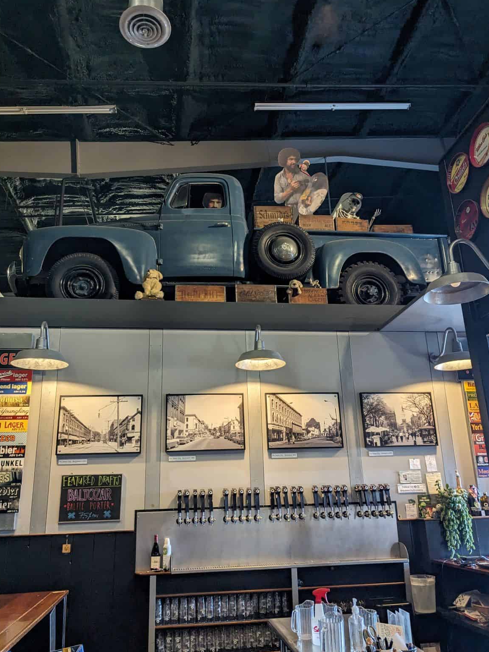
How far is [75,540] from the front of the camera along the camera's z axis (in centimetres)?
470

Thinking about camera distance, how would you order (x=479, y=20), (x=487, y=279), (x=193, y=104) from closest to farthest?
(x=487, y=279)
(x=479, y=20)
(x=193, y=104)

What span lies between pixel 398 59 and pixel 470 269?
9.30 feet

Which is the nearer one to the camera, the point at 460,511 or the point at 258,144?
the point at 460,511

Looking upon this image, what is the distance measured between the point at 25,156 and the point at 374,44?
4.55m

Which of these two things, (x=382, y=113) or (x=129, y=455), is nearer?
(x=129, y=455)

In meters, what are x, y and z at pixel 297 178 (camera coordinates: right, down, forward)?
(0.63, -1.76, 5.80)

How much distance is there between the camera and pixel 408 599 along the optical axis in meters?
4.73

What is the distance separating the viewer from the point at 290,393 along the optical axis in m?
5.46

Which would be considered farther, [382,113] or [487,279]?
[382,113]

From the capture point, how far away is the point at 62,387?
5.16m

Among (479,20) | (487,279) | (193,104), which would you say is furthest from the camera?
(193,104)

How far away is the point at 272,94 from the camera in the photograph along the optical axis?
19.3 feet

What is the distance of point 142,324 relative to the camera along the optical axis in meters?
5.35

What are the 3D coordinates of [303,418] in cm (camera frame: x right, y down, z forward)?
(65, 102, 537)

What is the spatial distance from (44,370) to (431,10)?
5.33 m

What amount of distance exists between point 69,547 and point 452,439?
4236 mm

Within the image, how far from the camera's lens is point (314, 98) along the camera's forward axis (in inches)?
233

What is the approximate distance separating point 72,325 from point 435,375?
166 inches

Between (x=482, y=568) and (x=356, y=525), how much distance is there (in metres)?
1.19

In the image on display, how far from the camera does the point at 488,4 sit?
4.65 metres

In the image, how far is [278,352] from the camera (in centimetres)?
555

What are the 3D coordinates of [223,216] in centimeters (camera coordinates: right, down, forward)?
(-23, -121, 540)
